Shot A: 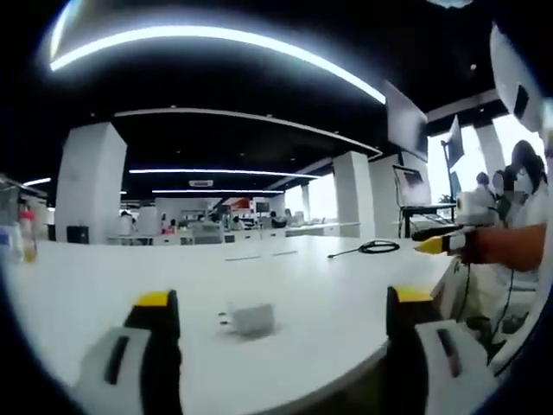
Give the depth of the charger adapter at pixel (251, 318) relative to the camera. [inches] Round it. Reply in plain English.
7 inches or so.

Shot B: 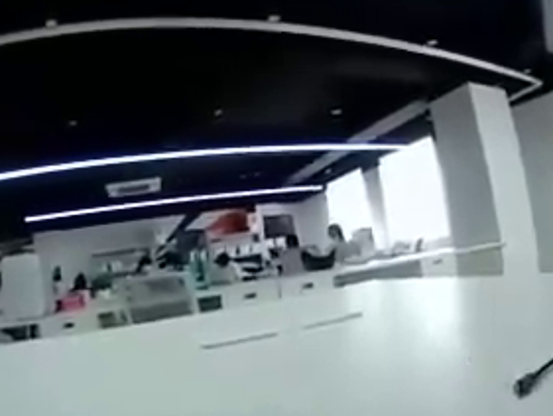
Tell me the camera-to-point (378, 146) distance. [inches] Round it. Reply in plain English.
Looks like 233 inches.

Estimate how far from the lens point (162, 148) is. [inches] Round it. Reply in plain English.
The camera is 206 inches from point (162, 148).

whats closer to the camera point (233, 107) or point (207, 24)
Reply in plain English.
Going with point (207, 24).

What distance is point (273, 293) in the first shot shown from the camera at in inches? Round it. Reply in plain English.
Approximately 12 inches.

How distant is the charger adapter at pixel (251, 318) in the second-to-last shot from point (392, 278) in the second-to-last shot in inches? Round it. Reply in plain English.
I'd say 11 inches.

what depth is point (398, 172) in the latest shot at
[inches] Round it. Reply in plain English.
About 236 inches.

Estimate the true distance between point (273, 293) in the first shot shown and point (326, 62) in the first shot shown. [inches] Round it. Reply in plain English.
About 90 inches apart.

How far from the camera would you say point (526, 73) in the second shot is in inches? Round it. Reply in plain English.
Approximately 168 inches.

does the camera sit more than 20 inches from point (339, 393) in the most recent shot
no

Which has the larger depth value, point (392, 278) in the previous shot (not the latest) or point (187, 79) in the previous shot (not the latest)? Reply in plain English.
Point (187, 79) in the previous shot (not the latest), it's more distant.

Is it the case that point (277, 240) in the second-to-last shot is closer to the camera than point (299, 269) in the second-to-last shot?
no

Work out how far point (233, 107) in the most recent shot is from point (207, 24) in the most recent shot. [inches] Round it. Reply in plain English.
roughly 69 inches

